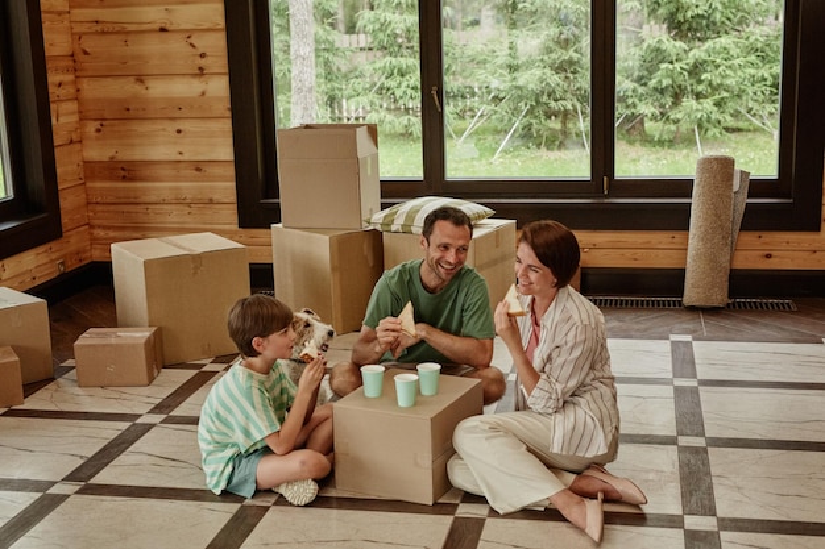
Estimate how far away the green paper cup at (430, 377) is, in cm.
312.7
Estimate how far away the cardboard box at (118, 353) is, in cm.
422.3
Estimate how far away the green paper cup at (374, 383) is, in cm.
312.5
